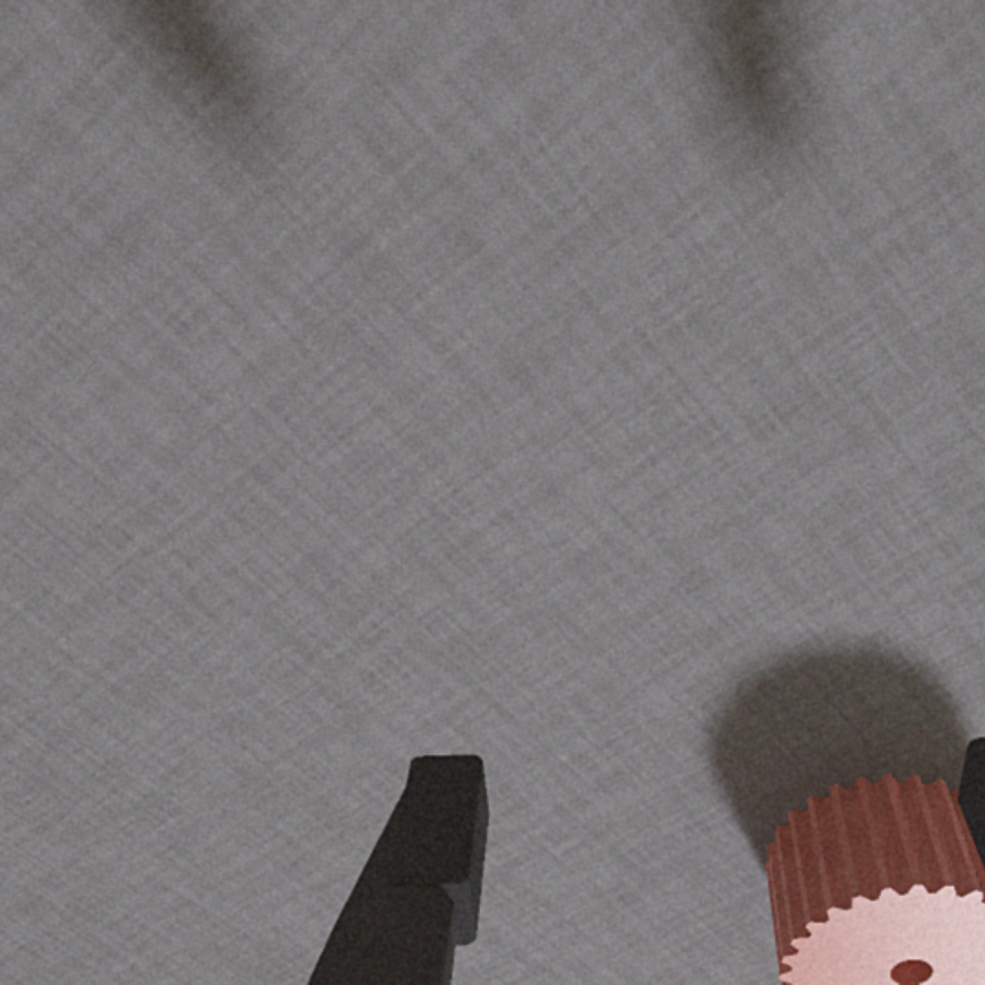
How far is the gear beyond where the jaws currently end, along the gripper axis in cm? A rough figure will do. about 2 centimeters
How far is the point at 506,159 beyond where the jaws currently end, along the gripper axis in cm? A rough figure will do. about 4 centimeters
How far is the point at 26,938 beyond where the jaws currently end, along the gripper axis in cm? A rough figure will do. about 5 centimeters
In which lateral direction, left or right, does the gear sit relative to the gripper? right
Looking at the gripper, is the point at 26,938 off to its left or its right? left
